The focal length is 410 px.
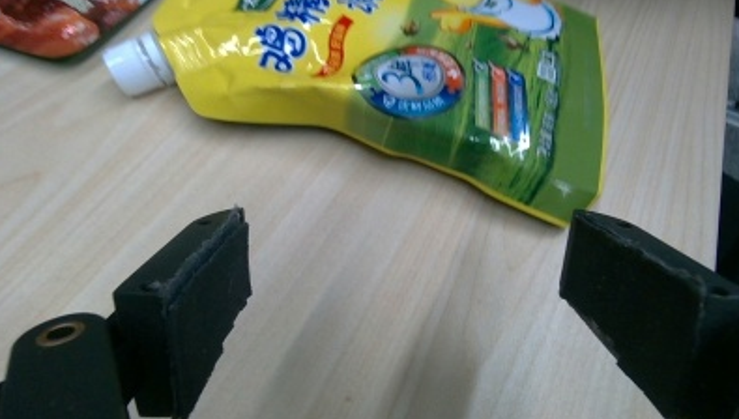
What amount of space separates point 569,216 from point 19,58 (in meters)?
0.24

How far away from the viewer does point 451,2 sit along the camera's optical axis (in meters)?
0.18

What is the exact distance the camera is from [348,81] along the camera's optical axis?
15.0cm

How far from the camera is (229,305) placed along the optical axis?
0.270 feet

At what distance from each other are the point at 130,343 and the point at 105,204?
4.10 inches

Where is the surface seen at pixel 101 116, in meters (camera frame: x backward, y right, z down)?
(-0.166, -0.110, -0.038)

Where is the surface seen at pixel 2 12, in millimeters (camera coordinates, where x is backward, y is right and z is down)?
(-183, -166, -90)

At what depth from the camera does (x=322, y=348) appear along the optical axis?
0.13m

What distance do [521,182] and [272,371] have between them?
10.4cm

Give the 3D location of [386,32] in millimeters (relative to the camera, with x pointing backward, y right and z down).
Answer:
(-166, 7, -73)

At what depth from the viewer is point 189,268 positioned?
2.70 inches

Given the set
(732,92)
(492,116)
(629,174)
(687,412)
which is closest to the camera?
(687,412)

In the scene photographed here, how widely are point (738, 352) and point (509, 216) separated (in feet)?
0.31

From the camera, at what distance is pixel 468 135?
0.14 metres

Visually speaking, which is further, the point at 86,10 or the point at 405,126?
the point at 86,10

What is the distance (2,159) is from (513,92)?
0.19 m

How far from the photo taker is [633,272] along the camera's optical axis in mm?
75

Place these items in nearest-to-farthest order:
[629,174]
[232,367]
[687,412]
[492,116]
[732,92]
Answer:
[687,412], [232,367], [492,116], [629,174], [732,92]

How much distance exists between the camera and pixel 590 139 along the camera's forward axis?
151 mm

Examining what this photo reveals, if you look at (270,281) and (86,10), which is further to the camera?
(86,10)

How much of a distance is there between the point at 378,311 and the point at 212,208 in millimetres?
71

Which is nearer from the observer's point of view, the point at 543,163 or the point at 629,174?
the point at 543,163

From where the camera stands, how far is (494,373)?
0.13 meters
